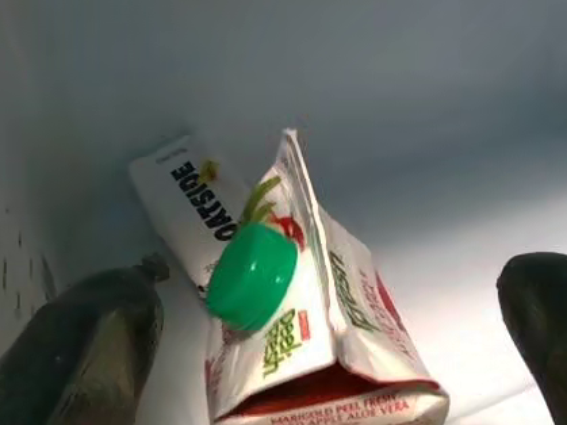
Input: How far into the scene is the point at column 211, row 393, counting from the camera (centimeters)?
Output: about 15.1 centimeters
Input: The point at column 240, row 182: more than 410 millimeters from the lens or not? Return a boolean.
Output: false
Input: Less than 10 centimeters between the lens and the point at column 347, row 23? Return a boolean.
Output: false
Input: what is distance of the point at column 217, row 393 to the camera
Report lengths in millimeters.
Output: about 146 millimeters
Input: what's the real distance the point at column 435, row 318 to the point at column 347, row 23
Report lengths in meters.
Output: about 0.153 meters
